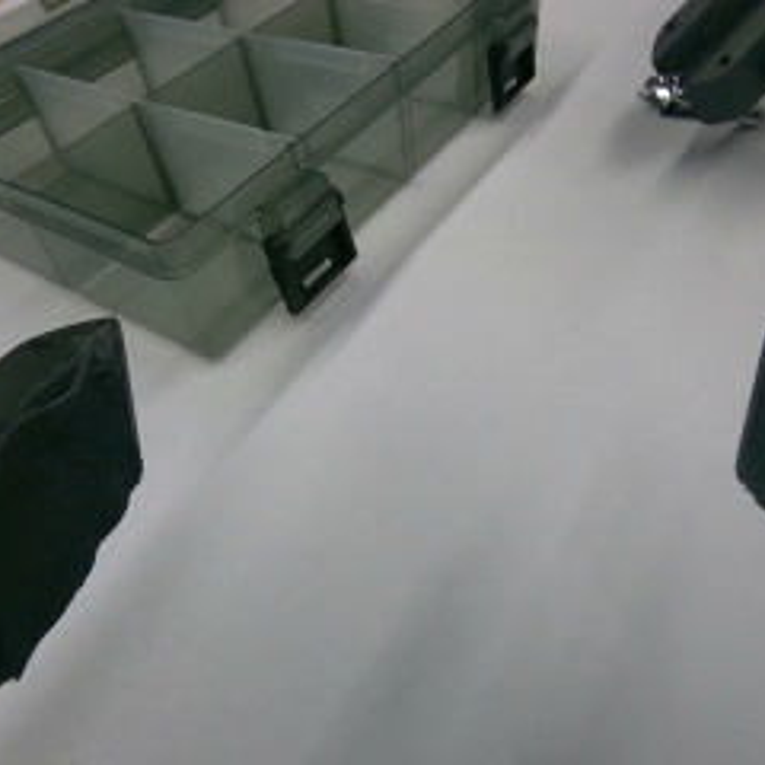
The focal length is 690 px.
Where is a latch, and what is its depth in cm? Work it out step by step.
Pixel: (307, 231)
Endpoints: (295, 187), (321, 292)
Span in pixels = sqrt((321 - 295)^2 + (292 - 187)^2) = 108 px
Real span: about 3.0 cm
Distance = focal length * real span / span in pixels = 690 * 3.0 / 108 = 19.2 cm
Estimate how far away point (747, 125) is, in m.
0.234
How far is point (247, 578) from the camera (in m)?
0.146
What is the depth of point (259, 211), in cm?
17.3
